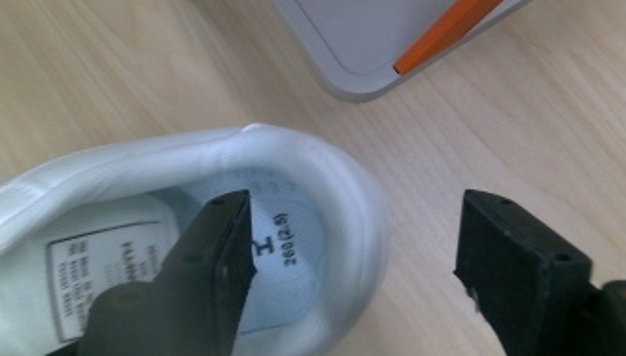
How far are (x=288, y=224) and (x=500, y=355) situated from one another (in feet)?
0.42

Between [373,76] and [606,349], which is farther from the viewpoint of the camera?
[373,76]

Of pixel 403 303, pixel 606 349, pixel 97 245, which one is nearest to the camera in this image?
pixel 606 349

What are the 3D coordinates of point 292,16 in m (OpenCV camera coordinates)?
(-0.011, -0.083, 0.215)

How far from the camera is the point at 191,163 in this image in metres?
0.13

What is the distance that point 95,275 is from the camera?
0.458ft

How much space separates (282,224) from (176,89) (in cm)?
10.6

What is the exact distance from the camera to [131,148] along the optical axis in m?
0.14

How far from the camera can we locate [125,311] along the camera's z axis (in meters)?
0.06

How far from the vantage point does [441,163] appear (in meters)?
0.21

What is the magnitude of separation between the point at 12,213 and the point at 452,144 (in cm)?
18.5

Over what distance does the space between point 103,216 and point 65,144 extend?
0.10 m

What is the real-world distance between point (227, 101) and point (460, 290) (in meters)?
0.15

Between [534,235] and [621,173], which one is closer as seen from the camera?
[534,235]

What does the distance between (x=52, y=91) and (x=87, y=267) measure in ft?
0.42

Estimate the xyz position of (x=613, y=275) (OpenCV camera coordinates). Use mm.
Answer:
(149, 48, 198)

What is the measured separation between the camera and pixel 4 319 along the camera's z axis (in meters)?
0.13

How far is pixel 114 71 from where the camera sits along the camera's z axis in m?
0.22

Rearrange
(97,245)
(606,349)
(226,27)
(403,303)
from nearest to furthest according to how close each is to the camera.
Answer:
(606,349)
(97,245)
(403,303)
(226,27)

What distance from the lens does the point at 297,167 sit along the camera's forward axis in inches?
5.04

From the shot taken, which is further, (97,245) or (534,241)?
(97,245)

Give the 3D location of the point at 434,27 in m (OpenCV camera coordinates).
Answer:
(0.053, -0.065, 0.180)

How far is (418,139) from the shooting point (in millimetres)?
210
